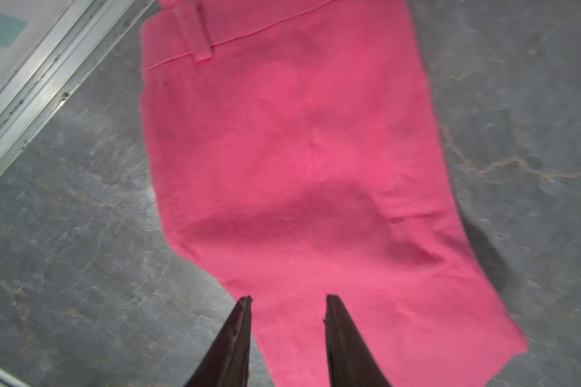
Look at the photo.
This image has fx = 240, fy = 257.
> Does the fabric @ column 302, row 186 appear on the right-hand side relative to the gripper?
Yep.
> Checking: how far is the fabric @ column 302, row 186 from my camera right now? Answer in a sentence.
The estimated depth of the fabric @ column 302, row 186 from the camera is 20.5 cm.
